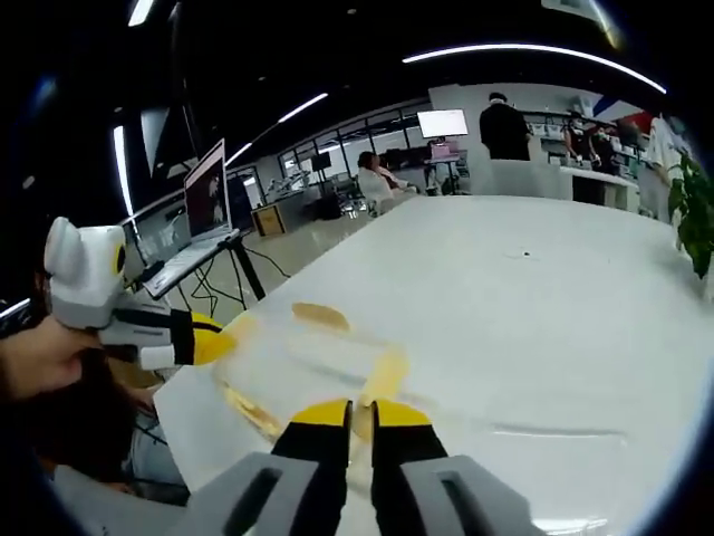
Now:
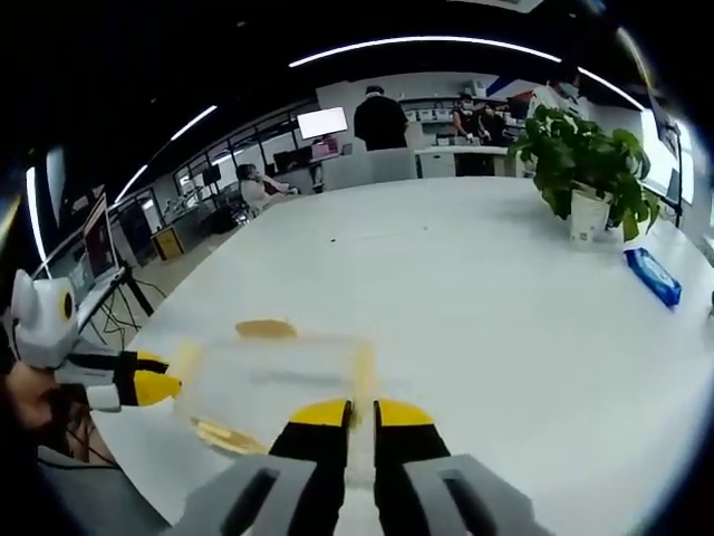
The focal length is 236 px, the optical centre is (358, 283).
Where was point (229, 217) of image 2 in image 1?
[336, 205]
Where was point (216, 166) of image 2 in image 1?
[326, 154]
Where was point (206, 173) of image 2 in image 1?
[315, 159]
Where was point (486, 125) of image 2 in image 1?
[596, 149]
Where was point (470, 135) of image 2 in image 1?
[579, 157]
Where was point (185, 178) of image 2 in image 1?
[291, 161]
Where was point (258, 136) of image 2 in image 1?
[368, 131]
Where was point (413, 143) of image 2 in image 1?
[533, 158]
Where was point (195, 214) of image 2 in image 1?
[300, 198]
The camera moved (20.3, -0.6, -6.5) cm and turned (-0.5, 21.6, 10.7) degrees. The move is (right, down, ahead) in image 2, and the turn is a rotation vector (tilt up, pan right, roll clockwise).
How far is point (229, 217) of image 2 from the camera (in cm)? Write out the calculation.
Match in image 1: (336, 205)
Lens distortion: too large to triangulate
Estimated depth ≈ 353.6 cm
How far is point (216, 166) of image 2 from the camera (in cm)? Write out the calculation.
Match in image 1: (326, 154)
Lens distortion: too large to triangulate
Estimated depth ≈ 328.4 cm
